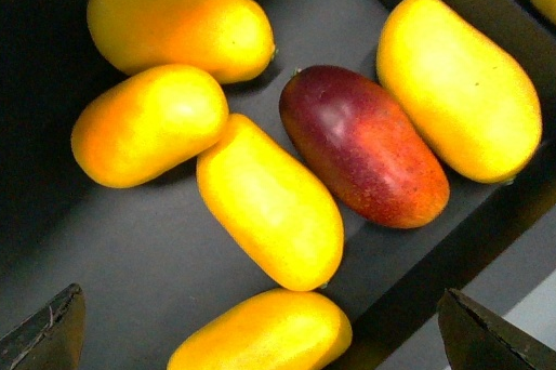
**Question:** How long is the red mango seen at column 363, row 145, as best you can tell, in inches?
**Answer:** Probably 4.4 in.

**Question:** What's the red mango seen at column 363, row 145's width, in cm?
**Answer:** 5.8 cm wide.

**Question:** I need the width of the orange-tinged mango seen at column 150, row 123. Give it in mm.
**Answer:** I'd put it at 56 mm.

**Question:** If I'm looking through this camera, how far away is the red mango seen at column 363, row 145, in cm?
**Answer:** The depth is 22.9 cm.

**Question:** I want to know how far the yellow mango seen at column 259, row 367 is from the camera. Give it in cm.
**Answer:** The camera is 24.4 cm from the yellow mango seen at column 259, row 367.

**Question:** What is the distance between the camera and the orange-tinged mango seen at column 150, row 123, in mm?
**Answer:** Approximately 227 mm.

